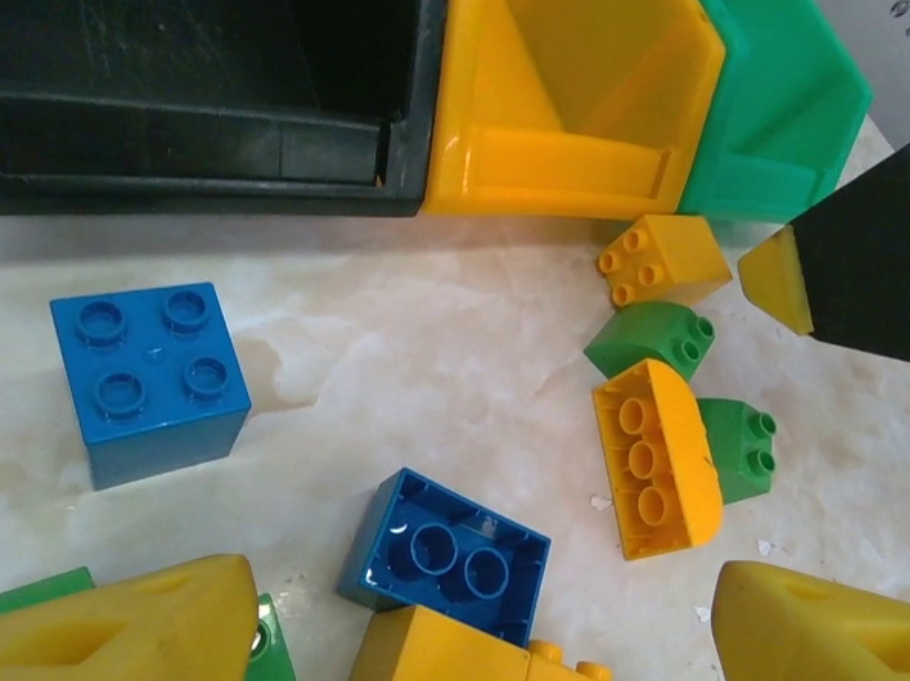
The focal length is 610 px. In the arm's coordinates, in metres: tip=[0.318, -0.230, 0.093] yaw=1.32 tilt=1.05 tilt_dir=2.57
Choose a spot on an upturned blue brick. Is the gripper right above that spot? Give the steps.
Upturned blue brick: pixel (445, 556)
Where the gripper would land: (332, 633)
Offset right in the picture ≈ 0.021 m
Offset up in the picture ≈ 0.019 m
Picture right, in the arm's axes = (cos(yaw), sin(yaw)) = (cos(1.32), sin(1.32)) = (0.248, 0.969)
Picture up, in the arm's axes = (-sin(yaw), cos(yaw)) = (-0.969, 0.248)
Move = offset right × picture right + offset up × picture up = 0.021 × (0.248, 0.969) + 0.019 × (-0.969, 0.248) = (-0.013, 0.025) m
Target = tip + move = (0.318, -0.230) + (-0.013, 0.025) = (0.305, -0.205) m
Length of the move = √((-0.013)² + 0.025²) = 0.028 m
Lined up (within 0.02 m)? 0.028 ≥ 0.02, so no
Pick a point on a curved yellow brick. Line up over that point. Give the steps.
Curved yellow brick: pixel (656, 461)
Where the gripper would land: (332, 633)
Offset right in the picture ≈ 0.096 m
Offset up in the picture ≈ 0.058 m
Picture right, in the arm's axes = (cos(yaw), sin(yaw)) = (cos(1.32), sin(1.32)) = (0.248, 0.969)
Picture up, in the arm's axes = (-sin(yaw), cos(yaw)) = (-0.969, 0.248)
Move = offset right × picture right + offset up × picture up = 0.096 × (0.248, 0.969) + 0.058 × (-0.969, 0.248) = (-0.032, 0.107) m
Target = tip + move = (0.318, -0.230) + (-0.032, 0.107) = (0.286, -0.123) m
Length of the move = √((-0.032)² + 0.107²) = 0.112 m
Lined up to begin with (within 0.02 m)? 0.112 ≥ 0.02, so no
